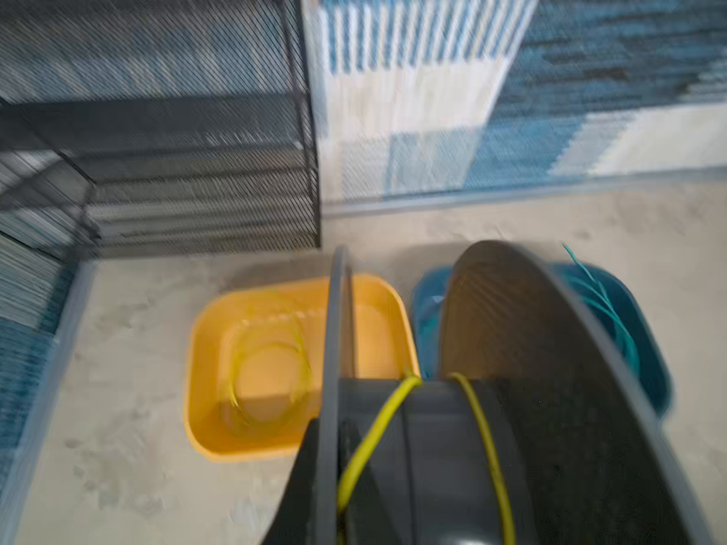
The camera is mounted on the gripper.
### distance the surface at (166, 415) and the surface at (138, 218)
26.8 cm

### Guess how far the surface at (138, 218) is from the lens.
42.7 cm

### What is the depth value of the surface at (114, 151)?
35.8 cm

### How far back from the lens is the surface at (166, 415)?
35.9 cm

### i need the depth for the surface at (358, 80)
34.7 cm

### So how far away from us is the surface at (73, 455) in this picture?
33.6 cm

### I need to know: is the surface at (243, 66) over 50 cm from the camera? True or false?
false

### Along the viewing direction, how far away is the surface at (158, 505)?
32.1 cm

